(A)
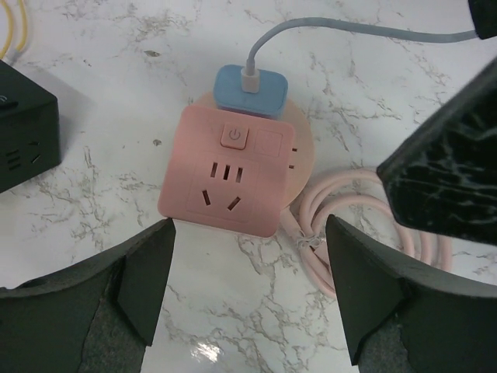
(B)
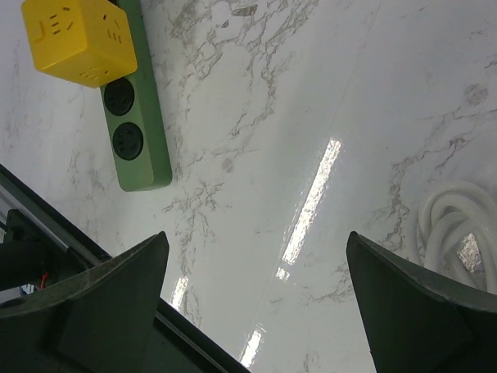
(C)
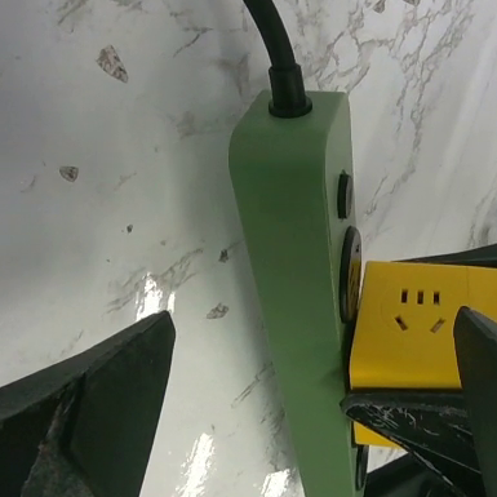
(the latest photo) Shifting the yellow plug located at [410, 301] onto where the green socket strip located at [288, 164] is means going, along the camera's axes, 45 millimetres to the left, 43 millimetres up and 61 millimetres back.
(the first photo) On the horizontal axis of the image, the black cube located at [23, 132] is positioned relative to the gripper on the left.
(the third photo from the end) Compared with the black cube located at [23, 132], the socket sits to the right in the photo.
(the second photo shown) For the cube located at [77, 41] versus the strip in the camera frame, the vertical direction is up.
